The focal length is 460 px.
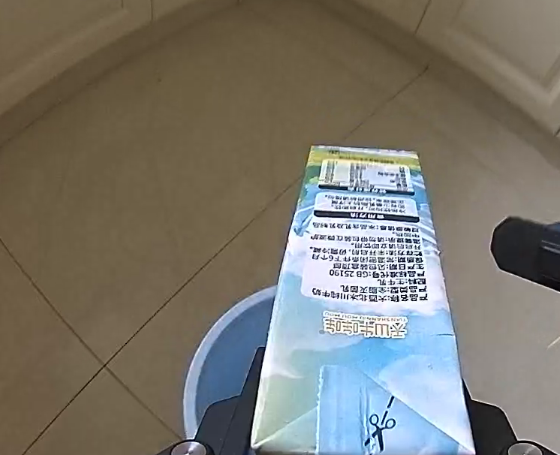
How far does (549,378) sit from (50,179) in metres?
0.927

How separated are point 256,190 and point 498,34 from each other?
0.612 metres

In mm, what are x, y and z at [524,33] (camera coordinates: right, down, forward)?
(492, -413, 814)

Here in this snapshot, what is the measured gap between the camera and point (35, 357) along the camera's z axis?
0.595 m

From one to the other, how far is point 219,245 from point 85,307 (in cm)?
23.2

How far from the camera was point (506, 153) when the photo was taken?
920 mm

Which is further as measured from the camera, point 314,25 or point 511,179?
point 314,25

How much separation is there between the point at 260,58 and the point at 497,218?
59.8 cm

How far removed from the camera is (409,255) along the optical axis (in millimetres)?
109

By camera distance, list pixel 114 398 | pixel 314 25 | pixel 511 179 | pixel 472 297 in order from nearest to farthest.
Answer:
pixel 114 398, pixel 472 297, pixel 511 179, pixel 314 25

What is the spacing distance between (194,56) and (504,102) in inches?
27.57

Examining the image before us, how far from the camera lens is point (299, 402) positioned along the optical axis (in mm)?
77

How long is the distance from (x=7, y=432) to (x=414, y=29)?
3.682 ft

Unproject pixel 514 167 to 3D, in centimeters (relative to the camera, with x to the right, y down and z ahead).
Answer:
(49.7, -13.4, 90.3)

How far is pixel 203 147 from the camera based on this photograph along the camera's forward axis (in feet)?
2.725

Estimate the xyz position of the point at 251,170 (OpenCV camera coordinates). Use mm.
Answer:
(-52, -100, 817)

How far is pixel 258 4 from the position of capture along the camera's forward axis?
3.522ft

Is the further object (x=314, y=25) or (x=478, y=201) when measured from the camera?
(x=314, y=25)

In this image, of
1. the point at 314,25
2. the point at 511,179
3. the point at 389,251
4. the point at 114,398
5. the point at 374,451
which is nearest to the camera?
the point at 374,451

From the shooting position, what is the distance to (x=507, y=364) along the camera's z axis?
669 millimetres

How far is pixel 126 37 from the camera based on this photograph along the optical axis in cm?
87.6

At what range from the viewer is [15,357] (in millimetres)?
589

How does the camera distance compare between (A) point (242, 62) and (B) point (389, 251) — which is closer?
(B) point (389, 251)
